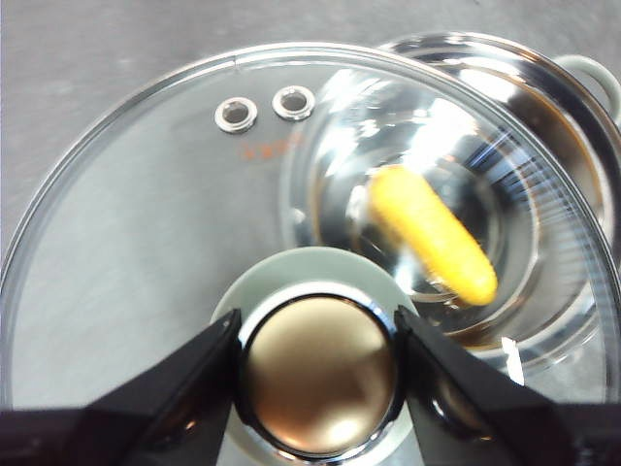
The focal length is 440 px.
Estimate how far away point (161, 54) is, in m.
0.46
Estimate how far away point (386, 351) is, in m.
0.11
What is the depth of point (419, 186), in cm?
31.5
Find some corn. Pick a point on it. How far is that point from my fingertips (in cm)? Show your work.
Where the fingertips would meet: pixel (317, 322), depth: about 13.3 cm
Corn: pixel (406, 206), depth: about 32.2 cm
Forward = object depth - fingertip depth = 32.2 - 13.3 = 18.9 cm
Right of the fingertips: about 6.5 cm
Down from the fingertips: about -4.7 cm
Straight-line distance = sqrt(forward^2 + right^2 + down^2) = sqrt(18.9^2 + 6.5^2 + (-4.7)^2) = 20.5 cm
